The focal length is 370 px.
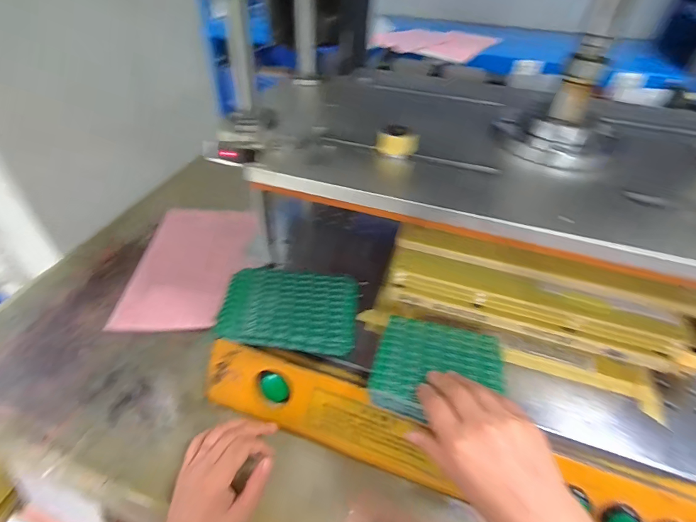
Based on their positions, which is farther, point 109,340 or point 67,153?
point 67,153

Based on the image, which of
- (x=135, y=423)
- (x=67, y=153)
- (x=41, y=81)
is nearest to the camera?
(x=135, y=423)

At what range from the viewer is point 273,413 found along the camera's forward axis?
17.41 inches

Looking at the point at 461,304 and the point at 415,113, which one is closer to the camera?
the point at 461,304

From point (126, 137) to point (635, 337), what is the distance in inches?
32.93

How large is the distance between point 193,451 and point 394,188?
1.163 ft

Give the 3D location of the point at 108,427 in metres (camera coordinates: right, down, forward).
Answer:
(-0.281, 0.194, 0.430)

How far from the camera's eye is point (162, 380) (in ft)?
1.568

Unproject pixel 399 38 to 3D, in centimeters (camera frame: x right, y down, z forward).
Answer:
(20.6, -90.0, 148.2)

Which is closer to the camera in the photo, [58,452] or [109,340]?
[58,452]

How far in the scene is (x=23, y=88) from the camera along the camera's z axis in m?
0.481

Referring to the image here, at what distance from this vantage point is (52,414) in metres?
0.434

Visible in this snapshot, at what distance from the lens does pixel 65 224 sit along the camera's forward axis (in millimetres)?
663

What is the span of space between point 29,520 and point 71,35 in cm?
85.5

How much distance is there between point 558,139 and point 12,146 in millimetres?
725

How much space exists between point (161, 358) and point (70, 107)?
42.6cm

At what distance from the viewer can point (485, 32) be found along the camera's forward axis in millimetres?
1508

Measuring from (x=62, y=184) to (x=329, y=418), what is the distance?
1.970 feet

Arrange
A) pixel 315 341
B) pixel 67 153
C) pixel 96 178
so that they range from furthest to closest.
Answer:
pixel 96 178
pixel 67 153
pixel 315 341

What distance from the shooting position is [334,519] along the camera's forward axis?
389mm

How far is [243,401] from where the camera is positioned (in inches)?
17.63

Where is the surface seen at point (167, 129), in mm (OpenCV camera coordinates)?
(-380, -278, 759)

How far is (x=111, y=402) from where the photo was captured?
0.454 m
